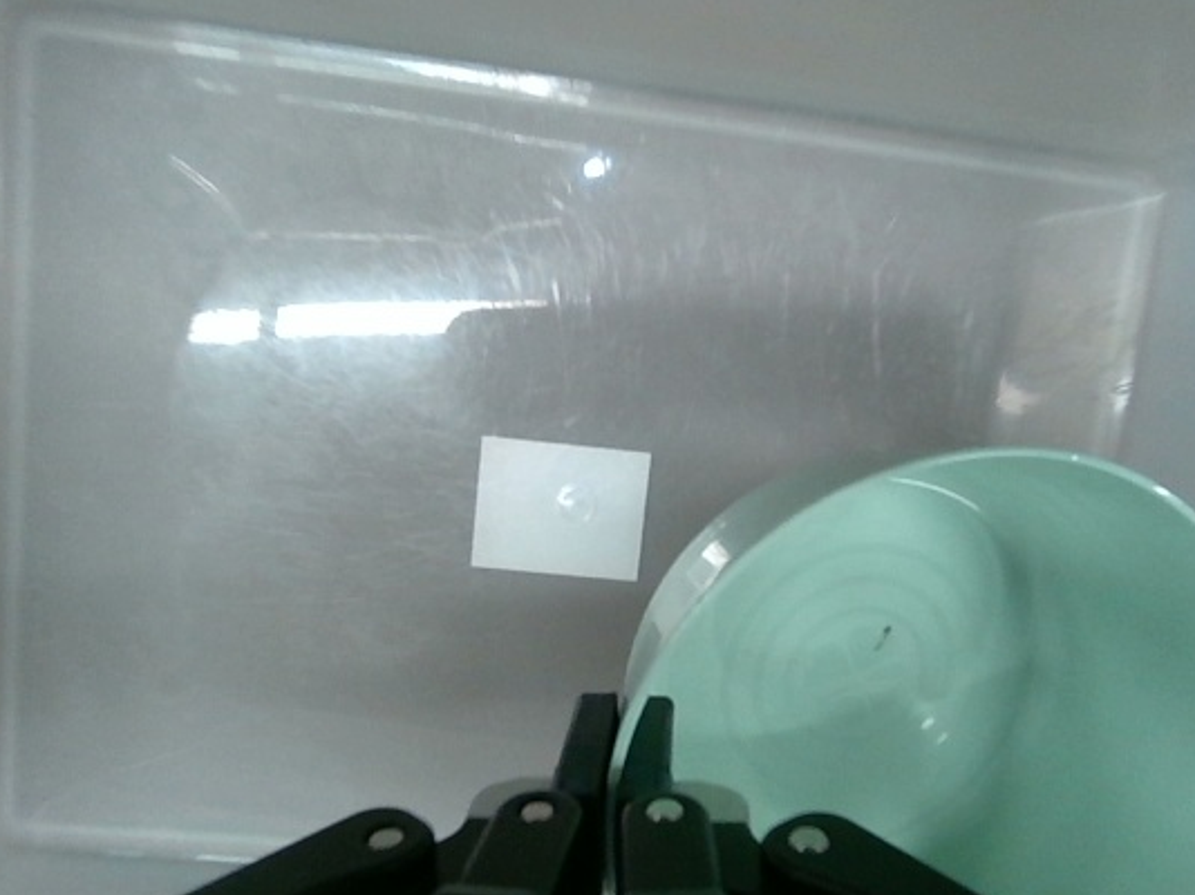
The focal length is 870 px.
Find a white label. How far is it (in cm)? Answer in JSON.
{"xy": [560, 509], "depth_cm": 23.3}
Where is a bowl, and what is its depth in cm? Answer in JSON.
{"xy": [1003, 712], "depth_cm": 19.8}
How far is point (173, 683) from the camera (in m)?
0.23
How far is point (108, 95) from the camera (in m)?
0.21
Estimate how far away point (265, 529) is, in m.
0.23
